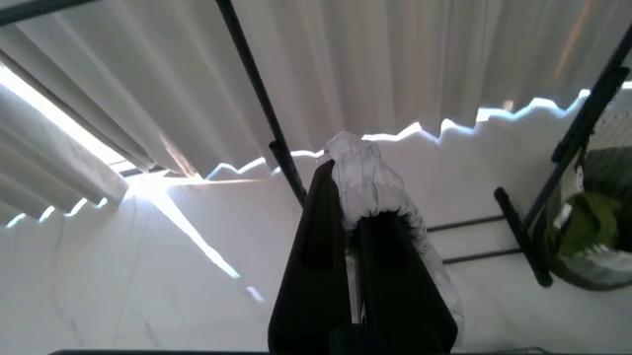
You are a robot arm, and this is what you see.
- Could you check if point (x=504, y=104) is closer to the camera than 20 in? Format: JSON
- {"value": false}
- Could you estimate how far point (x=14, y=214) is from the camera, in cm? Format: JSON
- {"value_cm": 180.5}
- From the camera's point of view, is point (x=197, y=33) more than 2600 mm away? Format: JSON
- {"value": false}
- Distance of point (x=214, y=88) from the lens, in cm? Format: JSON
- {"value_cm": 132.7}
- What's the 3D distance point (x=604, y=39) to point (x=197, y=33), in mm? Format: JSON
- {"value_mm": 1560}
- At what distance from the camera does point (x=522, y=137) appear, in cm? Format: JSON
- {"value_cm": 145.6}
